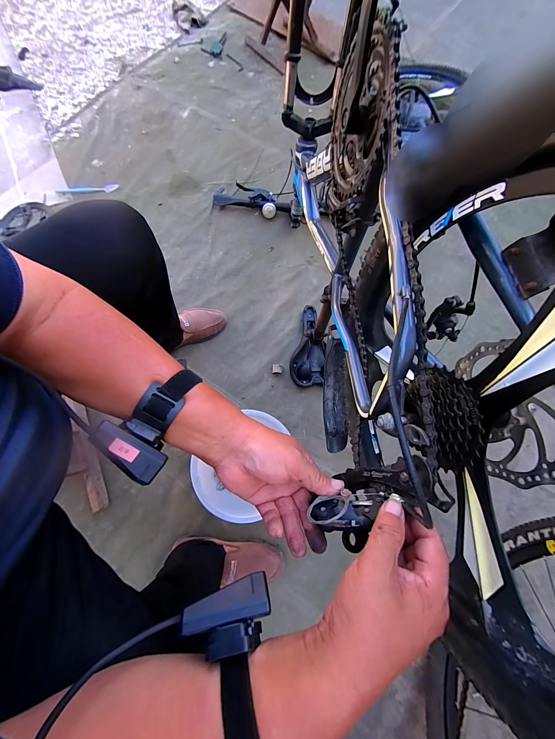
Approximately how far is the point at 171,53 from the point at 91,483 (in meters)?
1.826

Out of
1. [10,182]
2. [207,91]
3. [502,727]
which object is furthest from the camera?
[207,91]

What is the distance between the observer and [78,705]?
0.190m

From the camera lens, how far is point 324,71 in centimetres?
120.1

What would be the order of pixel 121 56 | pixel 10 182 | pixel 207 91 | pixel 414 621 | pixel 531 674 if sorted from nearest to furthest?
pixel 414 621
pixel 531 674
pixel 10 182
pixel 207 91
pixel 121 56

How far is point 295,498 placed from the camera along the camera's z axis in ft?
1.028

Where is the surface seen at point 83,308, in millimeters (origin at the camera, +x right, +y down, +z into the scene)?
(-173, -54, 250)

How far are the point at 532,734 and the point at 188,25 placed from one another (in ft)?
7.487

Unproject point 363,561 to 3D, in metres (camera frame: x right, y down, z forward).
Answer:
(0.065, 0.146, 0.213)

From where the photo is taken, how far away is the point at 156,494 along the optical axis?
703mm

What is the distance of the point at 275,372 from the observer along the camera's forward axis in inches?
31.84

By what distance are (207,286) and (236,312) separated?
0.445 ft

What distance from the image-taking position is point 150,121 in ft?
3.726

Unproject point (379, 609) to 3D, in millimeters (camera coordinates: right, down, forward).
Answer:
(70, 164, 192)

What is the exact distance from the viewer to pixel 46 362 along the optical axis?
246 millimetres

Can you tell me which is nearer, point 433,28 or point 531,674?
point 531,674

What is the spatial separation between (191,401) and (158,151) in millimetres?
1260

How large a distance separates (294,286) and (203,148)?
2.325 ft

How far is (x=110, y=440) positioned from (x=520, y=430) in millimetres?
402

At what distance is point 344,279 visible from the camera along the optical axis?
57.0cm

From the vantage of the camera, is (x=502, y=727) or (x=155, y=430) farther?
(x=502, y=727)

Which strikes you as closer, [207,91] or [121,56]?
[207,91]

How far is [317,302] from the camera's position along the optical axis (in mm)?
895
